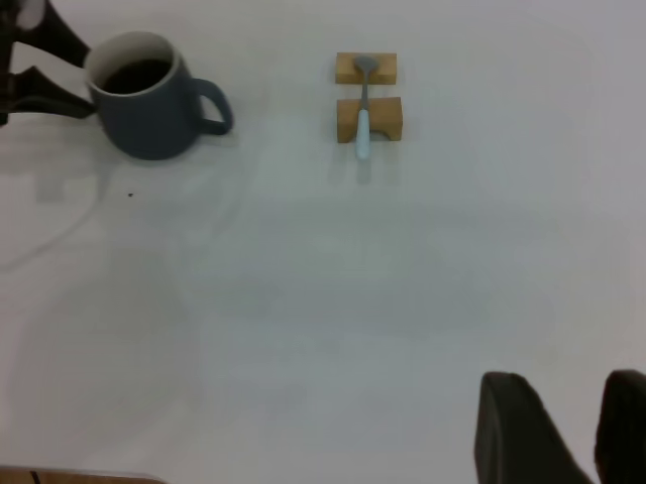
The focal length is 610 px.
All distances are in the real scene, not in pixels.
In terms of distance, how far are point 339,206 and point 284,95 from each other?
0.145 metres

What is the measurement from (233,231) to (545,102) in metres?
0.330

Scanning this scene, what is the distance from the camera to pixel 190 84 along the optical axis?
1.749 feet

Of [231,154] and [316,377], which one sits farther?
[231,154]

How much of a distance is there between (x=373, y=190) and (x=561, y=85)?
0.228 meters

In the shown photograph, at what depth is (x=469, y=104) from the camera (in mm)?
607

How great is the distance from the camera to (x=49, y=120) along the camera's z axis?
0.606 metres

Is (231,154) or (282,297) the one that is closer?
(282,297)

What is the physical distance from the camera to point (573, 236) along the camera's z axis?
1.738ft

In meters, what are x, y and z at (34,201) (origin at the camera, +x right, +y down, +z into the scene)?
(-0.255, -0.042, 0.559)

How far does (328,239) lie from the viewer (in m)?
0.534

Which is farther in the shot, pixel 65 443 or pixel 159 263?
pixel 159 263

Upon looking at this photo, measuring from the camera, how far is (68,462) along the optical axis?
0.445 m

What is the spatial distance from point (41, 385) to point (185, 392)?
11.0cm

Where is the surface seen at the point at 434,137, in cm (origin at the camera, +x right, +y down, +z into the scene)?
(11.1, -10.5, 58.7)

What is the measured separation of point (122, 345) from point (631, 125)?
19.77 inches

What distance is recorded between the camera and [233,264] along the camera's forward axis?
1.715 feet

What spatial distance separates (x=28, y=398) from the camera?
46.9 cm

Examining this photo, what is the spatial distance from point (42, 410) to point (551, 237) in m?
0.432

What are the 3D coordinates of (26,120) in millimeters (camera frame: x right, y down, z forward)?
(-285, -125, 606)

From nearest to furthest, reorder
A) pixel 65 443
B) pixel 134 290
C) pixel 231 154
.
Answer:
pixel 65 443, pixel 134 290, pixel 231 154

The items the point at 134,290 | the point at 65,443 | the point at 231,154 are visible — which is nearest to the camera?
the point at 65,443

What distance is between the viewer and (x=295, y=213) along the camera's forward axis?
547mm
